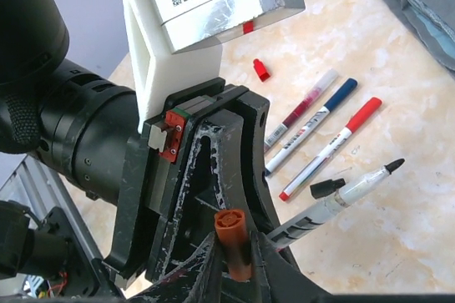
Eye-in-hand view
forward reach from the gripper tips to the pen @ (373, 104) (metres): 0.200
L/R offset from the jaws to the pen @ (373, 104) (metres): right by 0.133
